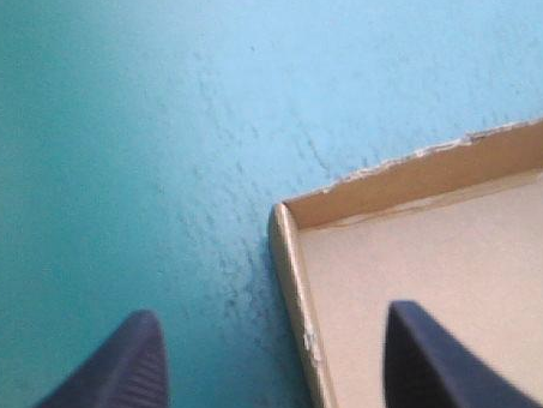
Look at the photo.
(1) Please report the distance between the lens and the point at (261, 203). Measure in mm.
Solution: Depth: 355 mm.
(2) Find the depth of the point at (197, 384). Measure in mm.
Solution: 338 mm or so.
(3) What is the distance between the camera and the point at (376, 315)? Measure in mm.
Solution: It's roughly 325 mm from the lens.
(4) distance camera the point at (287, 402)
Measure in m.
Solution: The camera is 0.337 m from the point at (287, 402).
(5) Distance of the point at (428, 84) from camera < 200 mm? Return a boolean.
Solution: false
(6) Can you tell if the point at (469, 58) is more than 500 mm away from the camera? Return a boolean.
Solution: false
